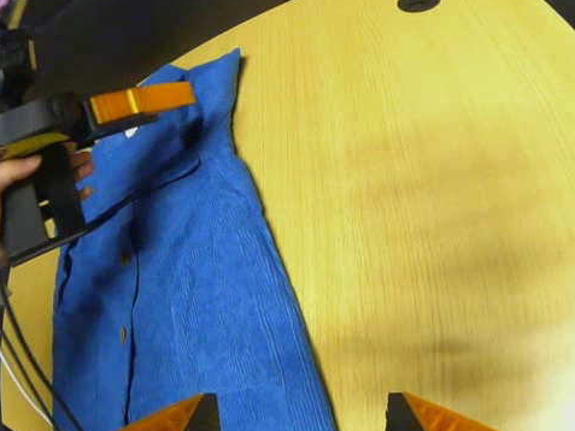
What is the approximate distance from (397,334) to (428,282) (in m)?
0.049

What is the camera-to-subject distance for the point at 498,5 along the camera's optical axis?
0.328 meters

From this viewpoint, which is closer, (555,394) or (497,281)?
(555,394)

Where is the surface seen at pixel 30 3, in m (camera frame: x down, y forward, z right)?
(-0.373, 0.395, -0.378)

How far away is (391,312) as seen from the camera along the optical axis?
10.75 inches

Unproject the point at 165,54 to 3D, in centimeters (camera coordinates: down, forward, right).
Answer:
(-33.6, 62.5, -21.9)

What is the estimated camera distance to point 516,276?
232 millimetres

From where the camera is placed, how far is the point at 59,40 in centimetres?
50.5

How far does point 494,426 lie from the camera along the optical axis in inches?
7.63

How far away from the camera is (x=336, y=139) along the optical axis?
0.371 meters

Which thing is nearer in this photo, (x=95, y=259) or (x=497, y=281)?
(x=497, y=281)

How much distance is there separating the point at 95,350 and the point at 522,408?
49.4cm

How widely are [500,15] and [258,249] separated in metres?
0.388

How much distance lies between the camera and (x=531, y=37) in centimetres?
29.1

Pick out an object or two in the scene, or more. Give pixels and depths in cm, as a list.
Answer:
- button placket [129,310]: 43.0 cm

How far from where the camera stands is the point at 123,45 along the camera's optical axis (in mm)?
570

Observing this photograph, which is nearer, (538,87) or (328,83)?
(538,87)

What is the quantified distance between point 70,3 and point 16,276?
0.715 metres
